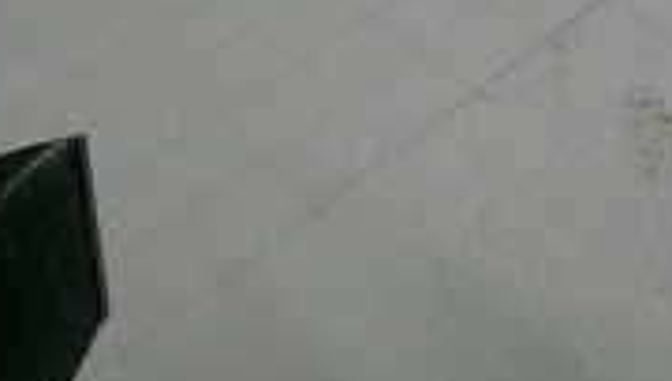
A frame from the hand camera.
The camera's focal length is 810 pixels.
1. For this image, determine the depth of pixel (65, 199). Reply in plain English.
In this image, the depth of pixel (65, 199) is roughly 9.0 centimeters.
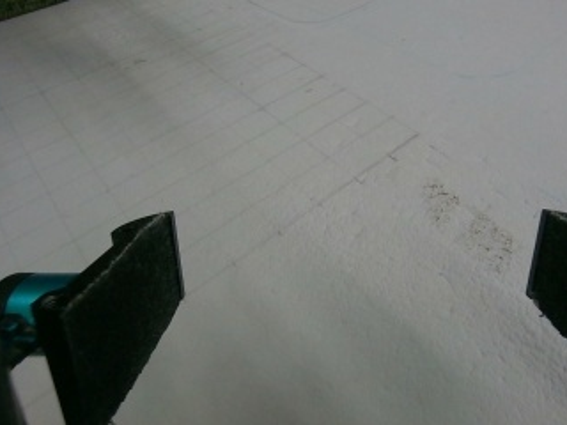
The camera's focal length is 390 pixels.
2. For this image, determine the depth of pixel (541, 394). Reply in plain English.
In this image, the depth of pixel (541, 394) is roughly 11.8 centimeters.
